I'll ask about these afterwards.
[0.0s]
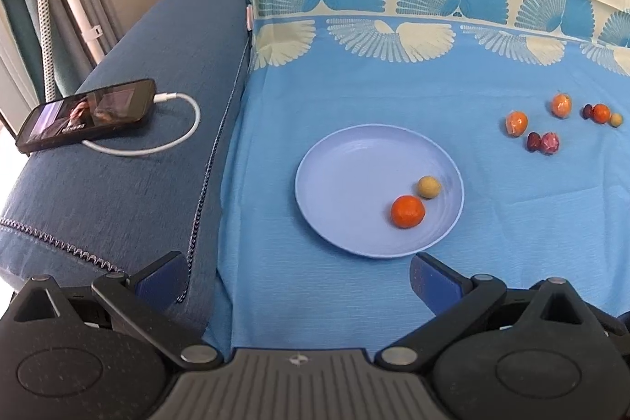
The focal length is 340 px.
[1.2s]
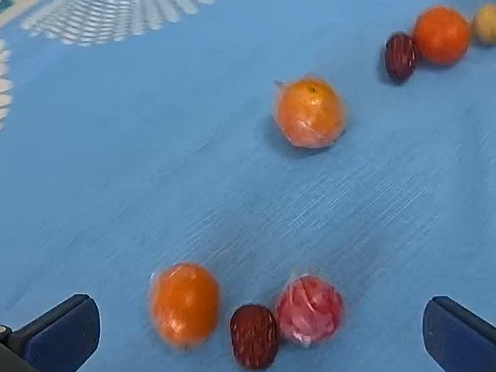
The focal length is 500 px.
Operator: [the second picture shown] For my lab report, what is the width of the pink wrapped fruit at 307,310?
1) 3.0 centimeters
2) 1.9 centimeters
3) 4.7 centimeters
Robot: 1
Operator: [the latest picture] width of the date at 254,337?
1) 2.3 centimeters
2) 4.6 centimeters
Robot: 1
